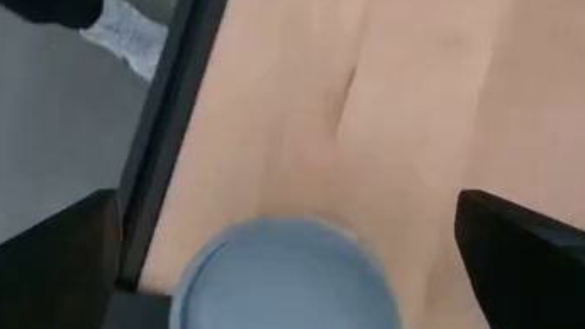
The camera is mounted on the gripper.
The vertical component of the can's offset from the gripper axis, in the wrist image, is 4.4 cm down.
